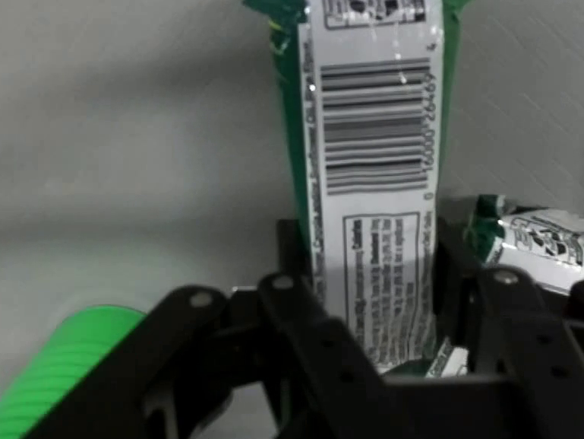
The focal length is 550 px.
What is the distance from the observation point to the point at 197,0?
16.4 cm

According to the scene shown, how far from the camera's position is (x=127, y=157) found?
191mm

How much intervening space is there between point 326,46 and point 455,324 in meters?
0.07

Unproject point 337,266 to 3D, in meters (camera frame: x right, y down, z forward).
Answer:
(0.012, 0.012, 0.146)

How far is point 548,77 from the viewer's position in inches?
6.72

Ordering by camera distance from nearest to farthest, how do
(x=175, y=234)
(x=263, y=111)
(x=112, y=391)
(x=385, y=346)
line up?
(x=112, y=391) < (x=385, y=346) < (x=263, y=111) < (x=175, y=234)

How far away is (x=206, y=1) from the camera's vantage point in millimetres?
164

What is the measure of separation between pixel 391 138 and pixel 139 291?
0.433ft

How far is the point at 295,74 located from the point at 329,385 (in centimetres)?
6.9

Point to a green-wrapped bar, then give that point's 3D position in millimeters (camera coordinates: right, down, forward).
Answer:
(376,126), at (19, -21, 128)

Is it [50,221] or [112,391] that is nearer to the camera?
[112,391]

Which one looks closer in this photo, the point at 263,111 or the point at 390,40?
the point at 390,40

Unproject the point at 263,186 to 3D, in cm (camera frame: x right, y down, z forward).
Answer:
(-1.0, -1.2, 19.4)

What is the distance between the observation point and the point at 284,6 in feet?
0.40

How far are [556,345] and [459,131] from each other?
9.8 cm

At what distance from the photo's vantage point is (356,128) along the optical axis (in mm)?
128

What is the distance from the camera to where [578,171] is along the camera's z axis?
0.18 m

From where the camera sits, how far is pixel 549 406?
82 millimetres
